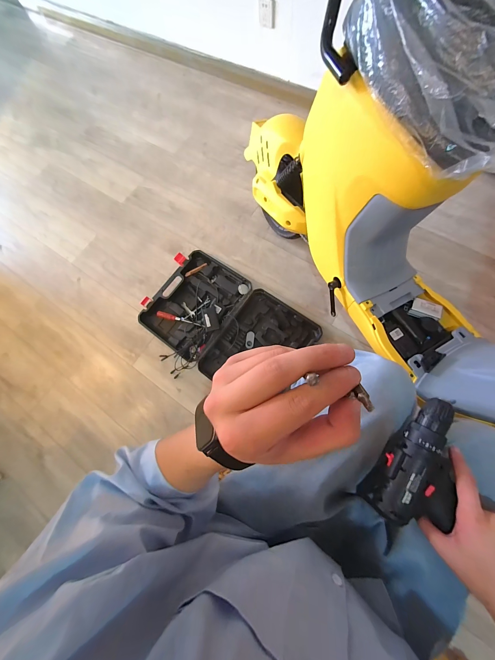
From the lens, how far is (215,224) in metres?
1.127

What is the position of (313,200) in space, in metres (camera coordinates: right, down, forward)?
(0.186, -0.365, 0.679)

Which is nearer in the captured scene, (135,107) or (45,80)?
(135,107)

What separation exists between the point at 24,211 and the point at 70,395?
982 mm

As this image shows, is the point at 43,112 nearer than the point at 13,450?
No

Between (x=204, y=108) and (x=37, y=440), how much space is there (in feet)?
5.770

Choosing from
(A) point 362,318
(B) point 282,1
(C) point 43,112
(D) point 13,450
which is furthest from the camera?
(C) point 43,112

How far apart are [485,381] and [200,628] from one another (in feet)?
2.191

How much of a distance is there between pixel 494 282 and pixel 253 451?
1.257 m

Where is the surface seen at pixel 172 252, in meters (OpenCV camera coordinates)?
(-0.347, -0.356, 1.103)

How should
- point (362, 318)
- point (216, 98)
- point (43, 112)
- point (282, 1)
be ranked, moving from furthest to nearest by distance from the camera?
point (43, 112) > point (216, 98) > point (282, 1) > point (362, 318)

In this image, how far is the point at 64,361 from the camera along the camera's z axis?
3.195ft

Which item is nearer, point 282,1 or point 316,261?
point 316,261

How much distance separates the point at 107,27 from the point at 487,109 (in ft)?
7.997

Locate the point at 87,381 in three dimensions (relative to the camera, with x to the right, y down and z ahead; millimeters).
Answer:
(-641, 206, 961)

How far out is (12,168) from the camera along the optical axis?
4.164ft

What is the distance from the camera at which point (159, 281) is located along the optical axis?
3.478 ft

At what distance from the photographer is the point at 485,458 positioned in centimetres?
35.2

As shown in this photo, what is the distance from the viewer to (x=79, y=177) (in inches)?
49.00

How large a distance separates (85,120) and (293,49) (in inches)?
46.73

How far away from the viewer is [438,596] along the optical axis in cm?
31.7

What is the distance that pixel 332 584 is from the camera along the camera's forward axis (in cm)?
29.4

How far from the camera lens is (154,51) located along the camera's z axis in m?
1.477
